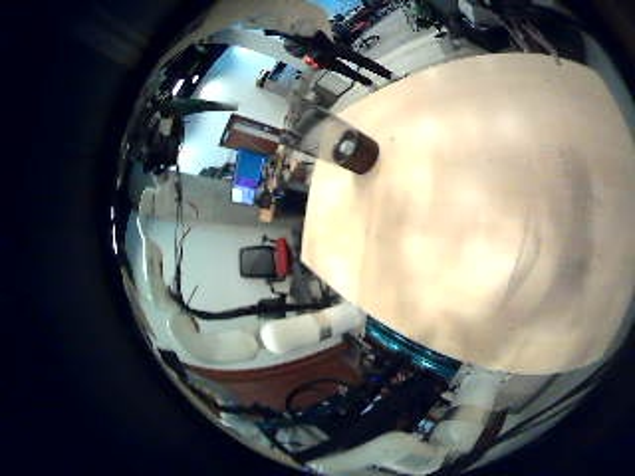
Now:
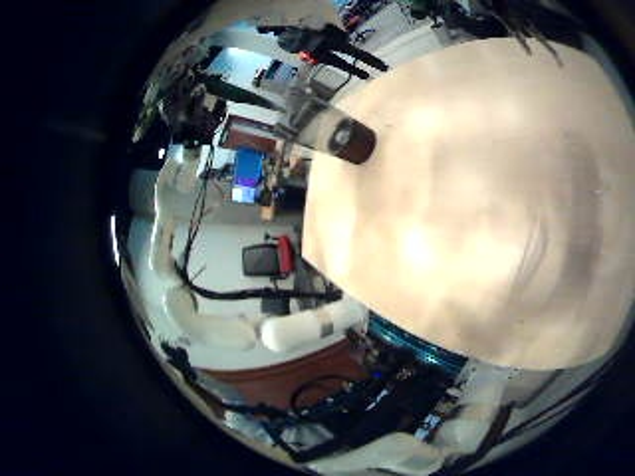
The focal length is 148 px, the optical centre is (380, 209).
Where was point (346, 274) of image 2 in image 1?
[346, 283]
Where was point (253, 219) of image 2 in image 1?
[251, 220]
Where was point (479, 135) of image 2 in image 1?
[478, 152]
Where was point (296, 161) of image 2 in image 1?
[297, 164]
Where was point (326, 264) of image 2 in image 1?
[325, 271]
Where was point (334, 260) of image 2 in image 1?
[334, 268]
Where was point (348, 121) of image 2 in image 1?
[351, 133]
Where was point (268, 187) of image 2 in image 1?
[268, 189]
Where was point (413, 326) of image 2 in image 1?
[409, 331]
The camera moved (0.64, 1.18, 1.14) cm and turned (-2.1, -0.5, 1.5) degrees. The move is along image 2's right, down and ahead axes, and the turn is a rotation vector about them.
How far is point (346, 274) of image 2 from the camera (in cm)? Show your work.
In image 1: (346, 283)
Lens distortion: small
Corrected for the turn = (346, 283) rotated by (2.1, 0.5, -1.5) degrees = (350, 277)
Parallax in x = 350 − 346 = 4 px, too small to triangulate
Depth ≈ 43.7 cm
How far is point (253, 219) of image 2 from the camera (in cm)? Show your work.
In image 1: (251, 220)
Lens distortion: too large to triangulate
Depth ≈ 196.3 cm
